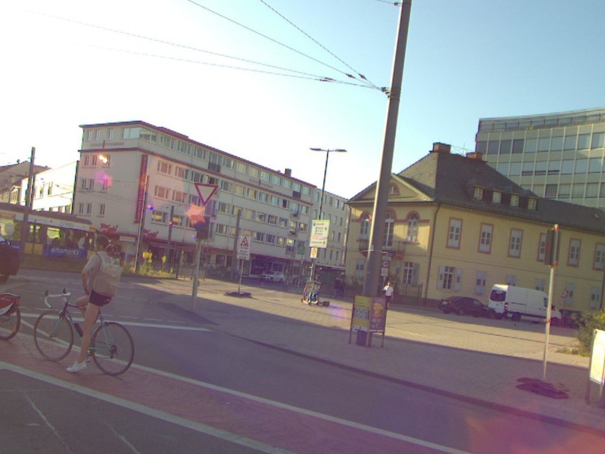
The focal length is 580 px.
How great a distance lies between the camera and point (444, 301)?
43.4 meters

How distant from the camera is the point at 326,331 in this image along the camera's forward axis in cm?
1838

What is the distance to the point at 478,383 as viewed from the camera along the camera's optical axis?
11227 mm

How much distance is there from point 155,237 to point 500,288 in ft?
122

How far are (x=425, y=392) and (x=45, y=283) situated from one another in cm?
1738

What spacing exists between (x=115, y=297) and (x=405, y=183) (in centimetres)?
4862

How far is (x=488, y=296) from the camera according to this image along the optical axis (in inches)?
2156

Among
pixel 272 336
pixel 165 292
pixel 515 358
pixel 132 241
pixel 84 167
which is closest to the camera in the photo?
pixel 272 336

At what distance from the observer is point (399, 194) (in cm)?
5492

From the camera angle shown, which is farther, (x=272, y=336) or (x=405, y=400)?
(x=272, y=336)

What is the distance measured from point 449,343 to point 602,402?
29.8 feet

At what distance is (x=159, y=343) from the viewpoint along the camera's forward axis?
11.0m

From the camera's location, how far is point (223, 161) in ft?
254

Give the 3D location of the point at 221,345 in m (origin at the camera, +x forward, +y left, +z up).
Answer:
(12.13, 1.74, -2.44)

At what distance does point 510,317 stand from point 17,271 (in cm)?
4170

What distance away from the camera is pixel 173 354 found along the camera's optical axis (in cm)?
979

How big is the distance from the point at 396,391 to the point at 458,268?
45426mm

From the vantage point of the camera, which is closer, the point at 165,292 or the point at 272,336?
the point at 272,336

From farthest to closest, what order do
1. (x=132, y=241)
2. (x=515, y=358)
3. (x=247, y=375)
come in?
(x=132, y=241) > (x=515, y=358) > (x=247, y=375)

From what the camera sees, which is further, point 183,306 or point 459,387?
point 183,306

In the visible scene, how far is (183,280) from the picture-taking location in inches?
1562

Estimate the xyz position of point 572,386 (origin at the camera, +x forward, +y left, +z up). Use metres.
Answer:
(12.36, -5.50, -3.17)

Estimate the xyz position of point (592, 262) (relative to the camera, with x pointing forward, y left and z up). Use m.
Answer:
(60.31, -28.27, -3.49)
